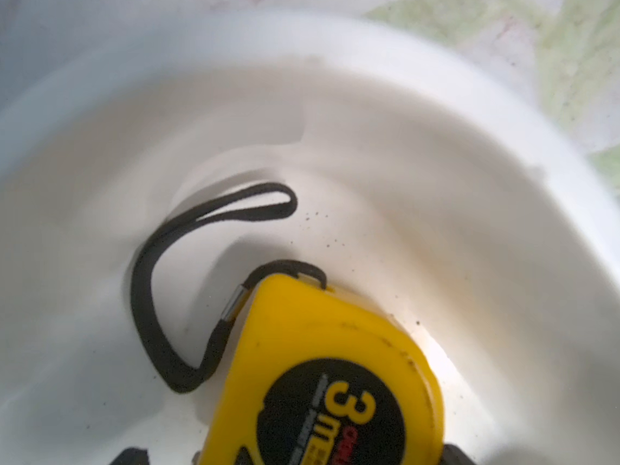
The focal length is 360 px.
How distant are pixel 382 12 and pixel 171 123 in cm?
6.3

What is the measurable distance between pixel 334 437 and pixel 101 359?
0.234 feet

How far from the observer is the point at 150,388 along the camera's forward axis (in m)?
0.105

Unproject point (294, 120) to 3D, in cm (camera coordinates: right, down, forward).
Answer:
(-0.5, -2.8, 10.1)

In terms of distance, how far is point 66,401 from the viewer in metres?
0.103

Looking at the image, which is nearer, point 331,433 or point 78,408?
point 331,433

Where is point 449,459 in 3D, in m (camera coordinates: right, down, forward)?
(0.031, 0.049, 0.083)

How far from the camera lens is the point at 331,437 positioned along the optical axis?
80 millimetres

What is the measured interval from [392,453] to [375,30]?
9.8 cm

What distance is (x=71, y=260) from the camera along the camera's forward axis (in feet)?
0.329

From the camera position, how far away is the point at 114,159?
99 mm

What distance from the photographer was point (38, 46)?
95mm

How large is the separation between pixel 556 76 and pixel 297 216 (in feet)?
0.260

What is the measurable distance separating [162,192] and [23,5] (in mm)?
58

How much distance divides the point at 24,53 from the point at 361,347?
0.370 ft

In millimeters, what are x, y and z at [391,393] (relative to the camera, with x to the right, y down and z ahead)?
(18, 33, 80)

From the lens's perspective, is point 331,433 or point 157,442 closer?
point 331,433

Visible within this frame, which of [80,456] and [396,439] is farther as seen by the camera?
[80,456]

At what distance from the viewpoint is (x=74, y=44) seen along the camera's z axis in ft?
0.314

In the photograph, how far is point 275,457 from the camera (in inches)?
3.15

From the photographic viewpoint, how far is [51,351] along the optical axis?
4.02 inches
